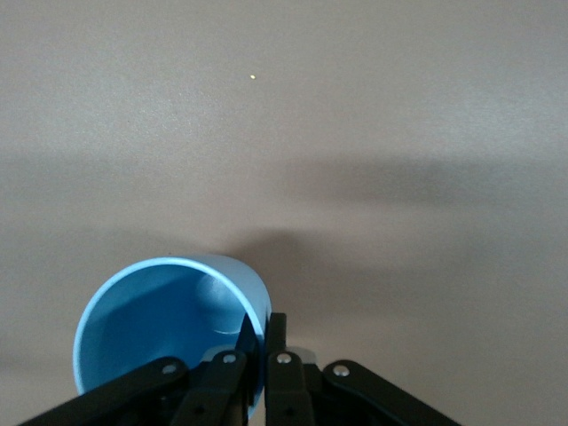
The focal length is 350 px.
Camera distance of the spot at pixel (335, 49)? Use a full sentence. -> From the lens, the spot at pixel (335, 49) is about 21.8 cm away.
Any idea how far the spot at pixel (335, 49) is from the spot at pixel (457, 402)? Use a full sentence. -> The vector from the spot at pixel (335, 49) to the spot at pixel (457, 402) has a length of 27.4 cm.
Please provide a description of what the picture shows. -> A black robotic gripper grasps the rim of a light-blue cup above a plain greyish-beige surface marked by soft shadows and one tiny yellowish speck.
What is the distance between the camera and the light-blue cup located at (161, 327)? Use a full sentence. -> The image puts the light-blue cup located at (161, 327) at a depth of 19.2 cm.
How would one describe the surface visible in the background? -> A plain, smooth greyish-beige surface
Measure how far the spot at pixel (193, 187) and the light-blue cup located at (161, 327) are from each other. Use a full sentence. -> The Euclidean distance from the spot at pixel (193, 187) to the light-blue cup located at (161, 327) measures 9.3 cm.
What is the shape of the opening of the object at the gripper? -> Round
